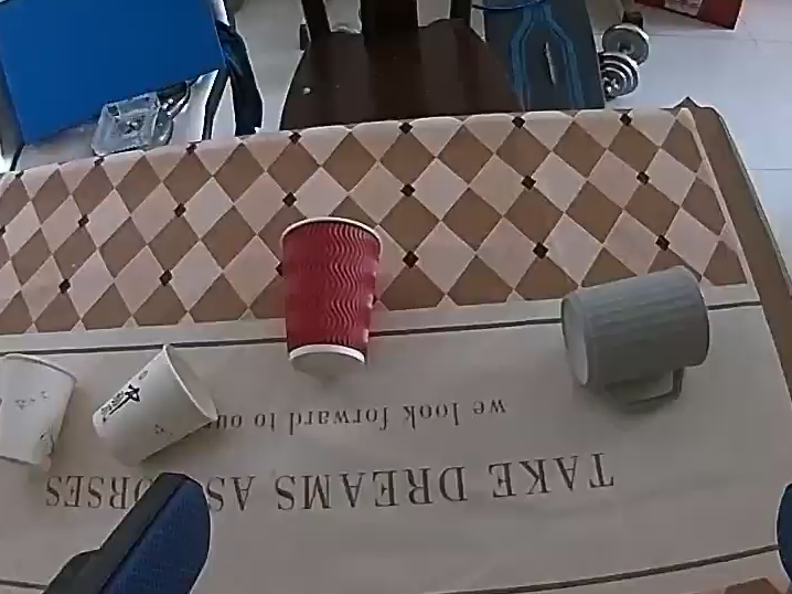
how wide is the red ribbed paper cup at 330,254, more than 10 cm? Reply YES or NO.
NO

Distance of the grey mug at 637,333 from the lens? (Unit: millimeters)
517 mm

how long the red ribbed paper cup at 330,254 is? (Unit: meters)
0.128 m

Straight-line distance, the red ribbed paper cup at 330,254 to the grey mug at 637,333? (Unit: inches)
10.0 in

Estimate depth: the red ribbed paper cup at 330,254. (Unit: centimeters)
54.1 cm

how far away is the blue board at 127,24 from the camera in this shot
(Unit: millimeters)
1107 mm

